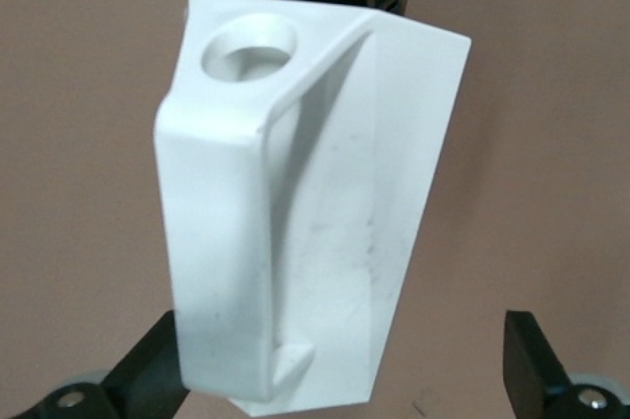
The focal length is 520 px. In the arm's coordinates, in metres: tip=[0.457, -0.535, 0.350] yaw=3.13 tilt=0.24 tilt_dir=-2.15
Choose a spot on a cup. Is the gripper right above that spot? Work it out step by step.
Cup: pixel (305, 220)
Going straight down, the gripper lands at: (350, 341)
Gap right in the picture: about -0.013 m
Gap up in the picture: about 0.039 m
Picture right, in the arm's axes = (cos(yaw), sin(yaw)) = (cos(3.13), sin(3.13)) = (-1.000, 0.012)
Picture up, in the arm's axes = (-sin(yaw), cos(yaw)) = (-0.012, -1.000)
Move = gap right * picture right + gap up * picture up = -0.013 * (-1.000, 0.012) + 0.039 * (-0.012, -1.000) = (0.013, -0.039) m
Target = tip + move = (0.457, -0.535) + (0.013, -0.039) = (0.470, -0.574) m
Distance to move = sqrt(0.013^2 + (-0.039)^2) = 0.041 m
Lined up (within 0.02 m)? 0.041 >= 0.02, so no
